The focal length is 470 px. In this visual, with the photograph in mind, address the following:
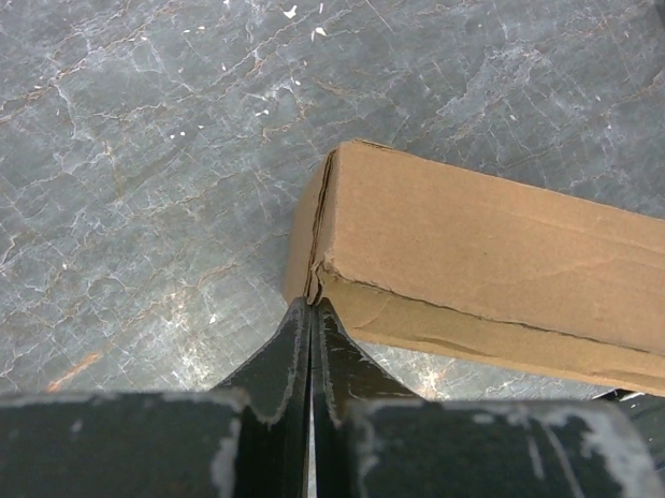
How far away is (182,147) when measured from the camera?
12.65 inches

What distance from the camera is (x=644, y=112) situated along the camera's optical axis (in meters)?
0.37

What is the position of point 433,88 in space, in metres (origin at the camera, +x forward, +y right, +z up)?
(0.347, 0.075, 0.119)

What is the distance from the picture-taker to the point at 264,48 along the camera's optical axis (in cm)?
33.1

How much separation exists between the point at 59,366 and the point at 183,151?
0.17 metres

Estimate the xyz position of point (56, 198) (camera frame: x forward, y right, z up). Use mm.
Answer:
(309, -188, 35)

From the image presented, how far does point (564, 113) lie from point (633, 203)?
0.292ft

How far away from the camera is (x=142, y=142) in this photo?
31.8 centimetres

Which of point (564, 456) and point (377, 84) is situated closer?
point (564, 456)

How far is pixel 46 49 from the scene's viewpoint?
310mm

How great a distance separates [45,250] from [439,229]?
28.0 cm

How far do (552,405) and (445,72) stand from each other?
0.35 m

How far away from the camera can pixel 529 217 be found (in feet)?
0.51

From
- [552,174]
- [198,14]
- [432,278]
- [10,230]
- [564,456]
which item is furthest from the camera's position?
[552,174]

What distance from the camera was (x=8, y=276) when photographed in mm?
303

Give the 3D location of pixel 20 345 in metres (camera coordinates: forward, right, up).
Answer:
(0.303, -0.210, -0.065)

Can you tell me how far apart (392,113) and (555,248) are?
0.22 meters

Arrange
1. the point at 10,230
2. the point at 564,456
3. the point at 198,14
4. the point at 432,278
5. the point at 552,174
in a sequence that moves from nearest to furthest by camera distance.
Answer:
the point at 564,456 < the point at 432,278 < the point at 10,230 < the point at 198,14 < the point at 552,174

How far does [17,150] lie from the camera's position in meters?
0.31

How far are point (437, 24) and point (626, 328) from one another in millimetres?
278

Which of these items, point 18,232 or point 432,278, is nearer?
point 432,278

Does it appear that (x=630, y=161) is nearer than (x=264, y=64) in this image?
No

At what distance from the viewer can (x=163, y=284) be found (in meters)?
0.32
